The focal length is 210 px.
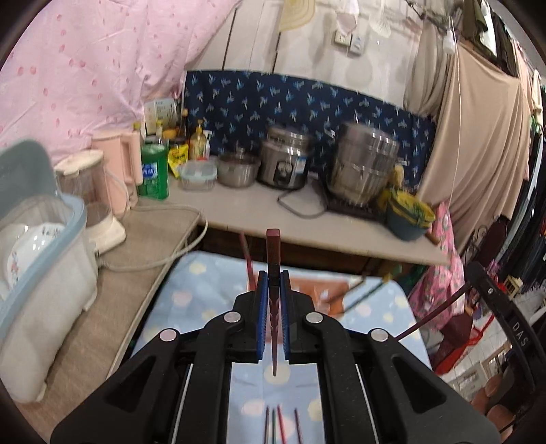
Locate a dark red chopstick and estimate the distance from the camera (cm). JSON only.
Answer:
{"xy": [273, 253], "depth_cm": 11.1}

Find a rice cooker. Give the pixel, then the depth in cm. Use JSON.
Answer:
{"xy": [283, 167], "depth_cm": 83.9}

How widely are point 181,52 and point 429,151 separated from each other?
54.78 inches

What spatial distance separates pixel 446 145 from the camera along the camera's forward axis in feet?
2.65

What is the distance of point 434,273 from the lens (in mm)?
785

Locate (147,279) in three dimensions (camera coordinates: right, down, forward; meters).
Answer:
(-0.263, 0.122, 0.370)

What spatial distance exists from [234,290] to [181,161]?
655 mm

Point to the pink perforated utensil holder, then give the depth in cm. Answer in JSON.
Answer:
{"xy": [328, 290], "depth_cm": 37.8}

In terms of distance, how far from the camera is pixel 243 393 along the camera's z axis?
0.27 metres

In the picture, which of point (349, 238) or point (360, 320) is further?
point (349, 238)

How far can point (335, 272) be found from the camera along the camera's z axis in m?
0.88

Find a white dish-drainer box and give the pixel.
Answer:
(37, 266)

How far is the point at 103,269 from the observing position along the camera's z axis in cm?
34.8

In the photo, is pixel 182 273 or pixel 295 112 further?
pixel 295 112

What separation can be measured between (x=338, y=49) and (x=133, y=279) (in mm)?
1344

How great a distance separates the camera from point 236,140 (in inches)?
43.31

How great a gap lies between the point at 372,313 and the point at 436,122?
1137mm

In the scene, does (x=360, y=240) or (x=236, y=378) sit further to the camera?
(x=360, y=240)

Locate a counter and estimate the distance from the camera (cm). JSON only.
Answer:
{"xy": [259, 211], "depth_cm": 73.9}

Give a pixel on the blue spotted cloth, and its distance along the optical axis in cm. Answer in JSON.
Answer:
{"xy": [197, 300], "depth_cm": 42.9}

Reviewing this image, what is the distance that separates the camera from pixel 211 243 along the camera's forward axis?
2.491 ft

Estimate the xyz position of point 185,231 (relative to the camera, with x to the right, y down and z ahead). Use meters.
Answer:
(-0.235, 0.027, 0.525)

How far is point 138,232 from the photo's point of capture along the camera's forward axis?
18.82 inches
